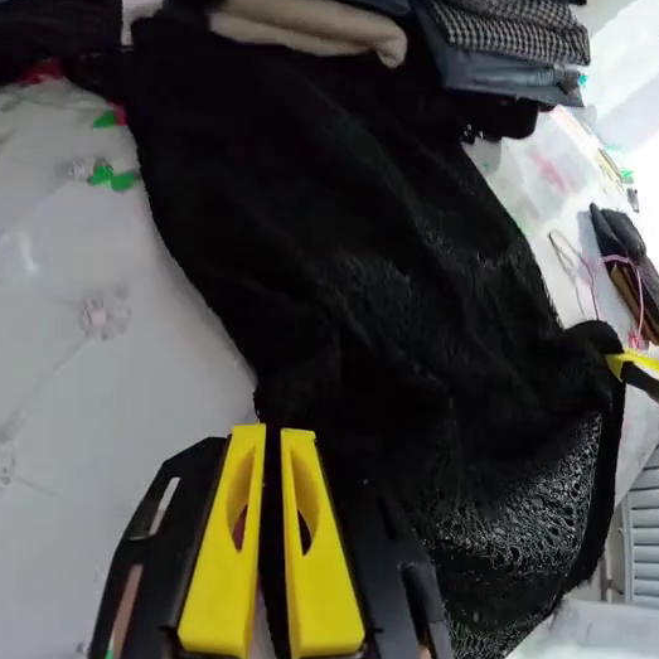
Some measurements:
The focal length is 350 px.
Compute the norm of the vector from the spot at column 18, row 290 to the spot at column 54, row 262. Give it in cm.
approximately 3.3 cm

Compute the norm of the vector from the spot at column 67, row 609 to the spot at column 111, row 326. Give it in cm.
approximately 18.0 cm

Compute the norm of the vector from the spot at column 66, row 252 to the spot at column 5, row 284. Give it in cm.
approximately 5.0 cm

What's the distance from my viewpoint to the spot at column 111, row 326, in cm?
approximately 20.6 cm

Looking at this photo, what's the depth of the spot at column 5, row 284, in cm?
approximately 18.5 cm

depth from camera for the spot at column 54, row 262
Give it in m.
approximately 0.208 m

